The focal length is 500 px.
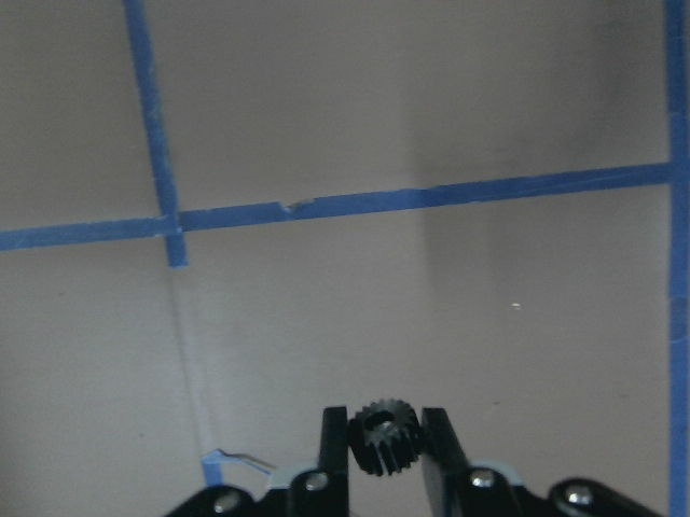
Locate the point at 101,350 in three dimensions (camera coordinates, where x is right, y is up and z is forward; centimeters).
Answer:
(-12.7, -4.8, 25.9)

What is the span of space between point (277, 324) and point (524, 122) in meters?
0.15

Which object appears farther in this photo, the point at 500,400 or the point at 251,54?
the point at 500,400

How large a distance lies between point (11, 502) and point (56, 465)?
0.04 metres

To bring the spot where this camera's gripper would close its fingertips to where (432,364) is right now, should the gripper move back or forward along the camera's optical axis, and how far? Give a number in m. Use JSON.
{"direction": "forward", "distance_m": 0.097}

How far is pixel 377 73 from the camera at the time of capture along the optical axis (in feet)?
0.76

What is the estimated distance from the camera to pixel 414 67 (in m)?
0.23

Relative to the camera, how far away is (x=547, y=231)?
24.4 centimetres

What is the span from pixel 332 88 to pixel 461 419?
0.586 ft

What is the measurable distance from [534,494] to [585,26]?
0.21m

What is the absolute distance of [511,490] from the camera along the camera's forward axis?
10.6cm

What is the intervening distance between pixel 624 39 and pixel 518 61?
0.161 ft

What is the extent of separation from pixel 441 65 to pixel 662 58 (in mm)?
101

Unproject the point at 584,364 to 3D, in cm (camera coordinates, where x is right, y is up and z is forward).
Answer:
(12.1, -5.4, 25.5)

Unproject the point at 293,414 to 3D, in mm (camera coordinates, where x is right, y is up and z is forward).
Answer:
(-28, -82, 263)

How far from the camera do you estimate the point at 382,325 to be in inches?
9.99

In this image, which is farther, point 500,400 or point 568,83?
point 500,400

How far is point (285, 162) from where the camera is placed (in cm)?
24.0

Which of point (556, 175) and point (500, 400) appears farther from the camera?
point (500, 400)

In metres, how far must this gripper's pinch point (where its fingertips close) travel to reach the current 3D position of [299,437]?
0.12

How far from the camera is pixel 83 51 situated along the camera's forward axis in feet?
0.76

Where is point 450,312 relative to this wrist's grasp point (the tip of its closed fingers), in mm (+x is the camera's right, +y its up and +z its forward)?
(40, 30, 92)

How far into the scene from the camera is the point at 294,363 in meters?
0.26

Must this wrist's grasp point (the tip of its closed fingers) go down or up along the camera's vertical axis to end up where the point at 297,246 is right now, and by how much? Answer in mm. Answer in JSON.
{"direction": "up", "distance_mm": 64}

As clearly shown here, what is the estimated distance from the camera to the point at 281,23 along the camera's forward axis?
0.752ft
